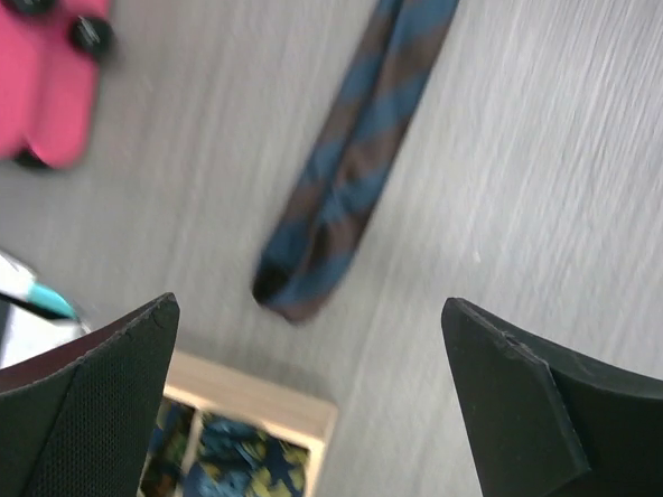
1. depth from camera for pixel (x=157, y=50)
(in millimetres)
319 millimetres
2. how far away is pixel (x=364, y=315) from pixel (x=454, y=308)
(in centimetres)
16.5 centimetres
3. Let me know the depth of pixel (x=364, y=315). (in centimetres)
30.3 centimetres
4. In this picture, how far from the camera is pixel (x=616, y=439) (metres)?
0.067 metres
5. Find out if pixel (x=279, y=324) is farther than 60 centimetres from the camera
no
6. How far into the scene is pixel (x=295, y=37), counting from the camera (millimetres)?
301 millimetres
